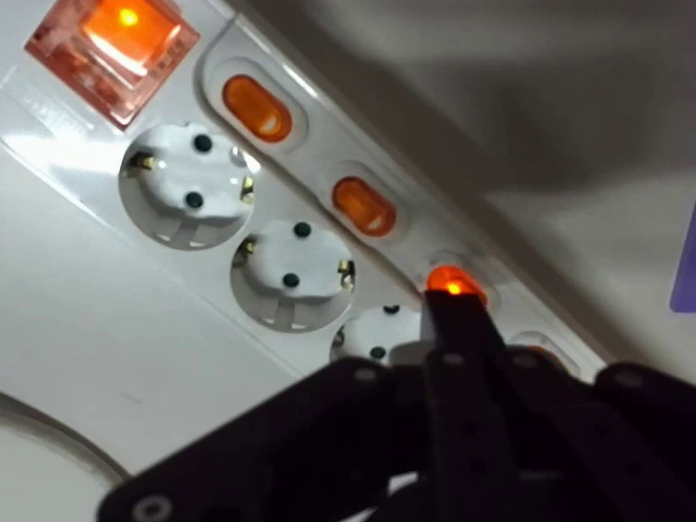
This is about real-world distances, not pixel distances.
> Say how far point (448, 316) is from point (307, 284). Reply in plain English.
Just about 73mm.
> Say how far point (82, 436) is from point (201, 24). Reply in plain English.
Just about 190mm.
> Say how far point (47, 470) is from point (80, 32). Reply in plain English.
Just about 198mm.
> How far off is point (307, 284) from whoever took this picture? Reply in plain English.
Somewhere near 213mm.
